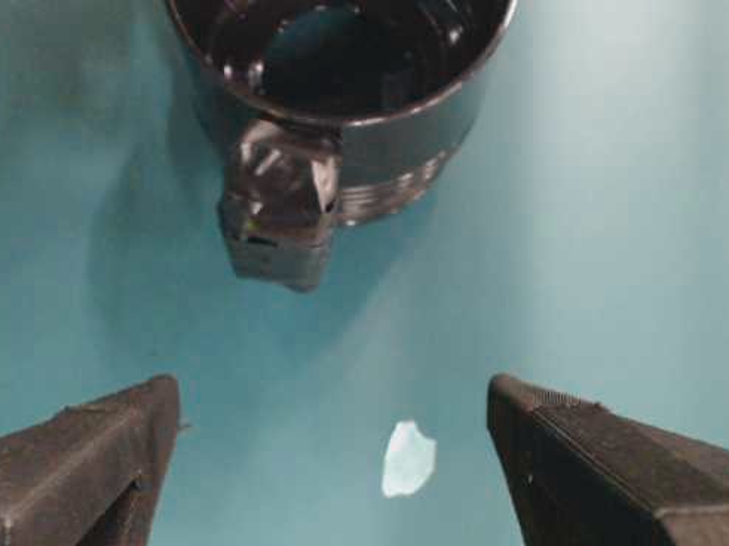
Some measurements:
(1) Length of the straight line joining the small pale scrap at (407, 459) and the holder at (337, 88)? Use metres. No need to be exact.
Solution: about 0.10 m
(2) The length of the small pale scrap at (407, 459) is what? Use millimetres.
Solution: about 19 mm
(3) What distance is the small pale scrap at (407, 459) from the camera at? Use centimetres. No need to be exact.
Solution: about 23 cm
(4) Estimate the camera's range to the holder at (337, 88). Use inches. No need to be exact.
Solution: about 10 in
